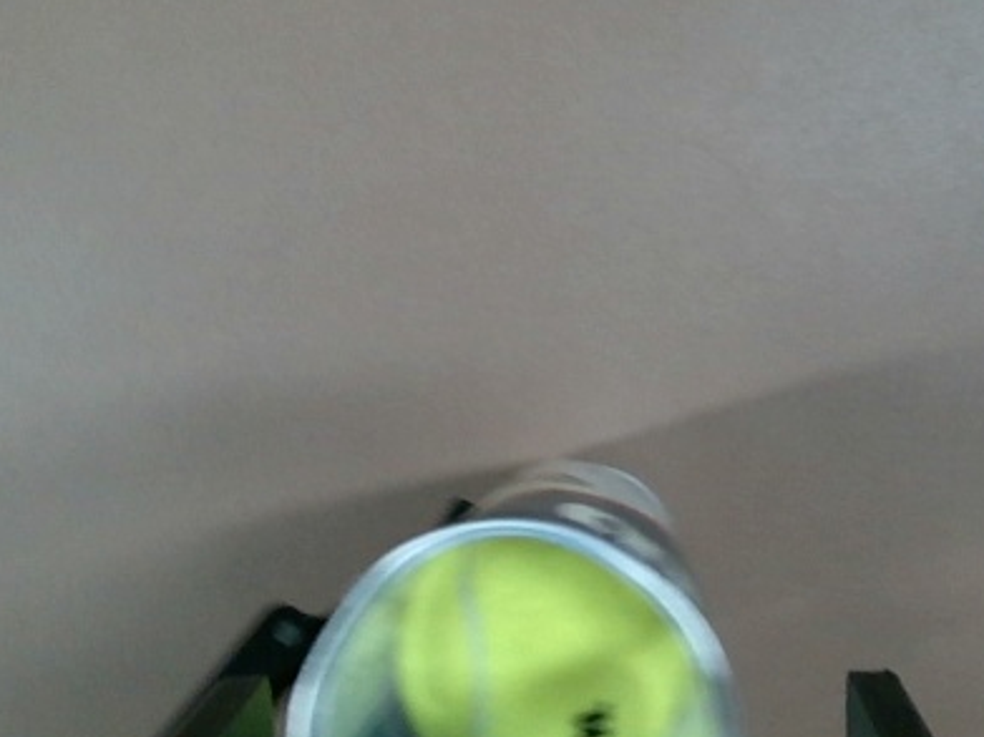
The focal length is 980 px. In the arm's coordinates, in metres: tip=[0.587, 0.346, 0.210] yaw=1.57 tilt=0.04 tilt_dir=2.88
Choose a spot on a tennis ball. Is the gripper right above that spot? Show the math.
Tennis ball: at (532, 672)
Spot straight below the gripper: (568, 616)
Error right in the image ≈ -0.008 m
Error up in the image ≈ -0.012 m
Image right, in the arm's axes = (cos(yaw), sin(yaw)) = (cos(1.57), sin(1.57)) = (0.001, 1.000)
Image up, in the arm's axes = (-sin(yaw), cos(yaw)) = (-1.000, 0.001)
Move = error right × image right + error up × image up = -0.008 × (0.001, 1.000) + (-0.012) × (-1.000, 0.001) = (0.012, -0.008) m
Target = tip + move = (0.587, 0.346) + (0.012, -0.008) = (0.599, 0.338) m
Length of the move = √(0.012² + (-0.008)²) = 0.014 m
Lined up (within 0.02 m)? 0.014 < 0.02, so yes
